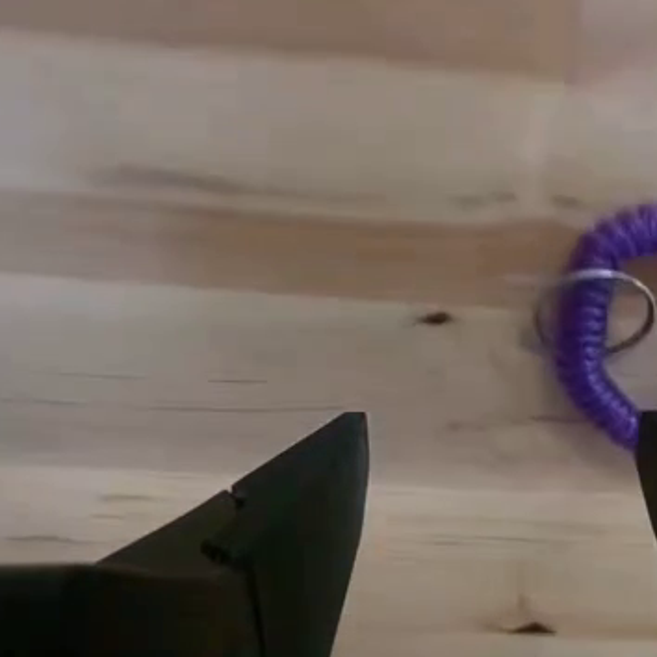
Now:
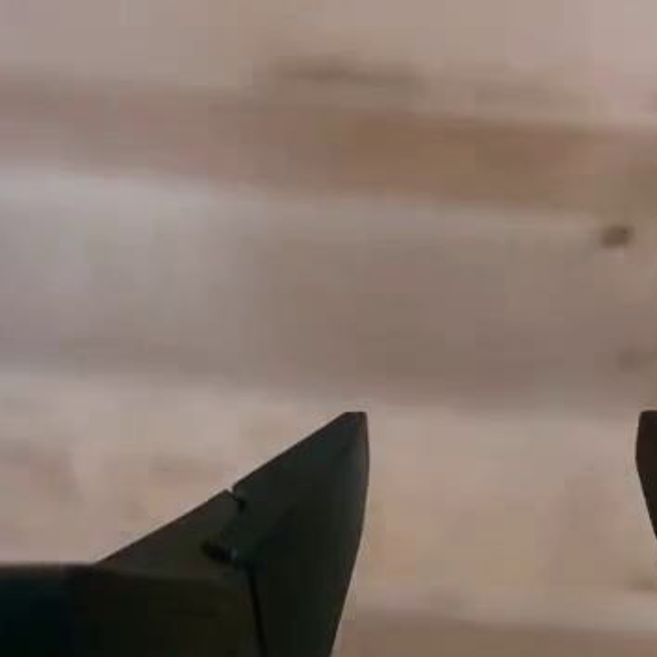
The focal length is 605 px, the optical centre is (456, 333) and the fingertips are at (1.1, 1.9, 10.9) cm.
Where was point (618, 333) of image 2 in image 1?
[447, 404]
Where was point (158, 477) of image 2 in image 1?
[16, 549]
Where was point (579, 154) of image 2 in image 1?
[398, 251]
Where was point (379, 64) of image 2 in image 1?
[208, 175]
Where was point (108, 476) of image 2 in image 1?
out of view
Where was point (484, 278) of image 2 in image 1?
[323, 358]
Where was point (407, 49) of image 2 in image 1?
[233, 162]
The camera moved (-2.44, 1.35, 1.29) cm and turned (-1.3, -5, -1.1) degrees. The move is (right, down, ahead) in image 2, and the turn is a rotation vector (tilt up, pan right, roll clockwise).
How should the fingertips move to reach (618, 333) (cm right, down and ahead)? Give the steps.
Same point in image 1: (447, 404)
Lens distortion: small
Without the rotation = (447, 404) rotated by (1.3, 5, 1.1) degrees = (499, 391)
Disparity in x = 499 - 618 = -119 px
Pixels from centre = 499 - 456 = 43 px
Depth = (focal length * move right - pixels from centre * move ahead) / disparity = (605 * (-2.44) - 43 * 1.29) / (-119) = (-1476.2 - 55.47) / (-119) = -1531.67 / (-119) = 12.9 cm
Right of the camera = (x - centre x) * depth / focal length = (618 - 456) * 12.9 / 605 = 3.5 cm
Down from the camera = (y - centre y) * depth / focal length = (333 - 333) * 12.9 / 605 = 0.0 cm
From the fingertips = (right, down, depth) - fingertips = (3.5, 0.0, 12.9) - (1.1, 1.9, 10.9) = (2.4, -1.9, 2.0) cm
Between the fingers? no
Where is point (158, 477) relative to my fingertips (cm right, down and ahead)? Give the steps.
Same point in image 1: (16, 549)
Lens distortion: small
Without the rotation = (16, 549) rotated by (1.3, 5, 1.1) degrees = (91, 515)
Disparity in x = 91 - 158 = -67 px
Pixels from centre = 91 - 456 = -365 px
Depth = (focal length * move right - pixels from centre * move ahead) / disparity = (605 * (-2.44) - (-365) * 1.29) / (-67) = (-1476.2 - (-470.85)) / (-67) = -1005.35 / (-67) = 15.0 cm
Right of the camera = (x - centre x) * depth / focal length = (158 - 456) * 15.0 / 605 = -7.4 cm
Down from the camera = (y - centre y) * depth / focal length = (477 - 333) * 15.0 / 605 = 3.6 cm
From the fingertips = (right, down, depth) - fingertips = (-7.4, 3.6, 15.0) - (1.1, 1.9, 10.9) = (-8.5, 1.7, 4.1) cm
Between the fingers? no
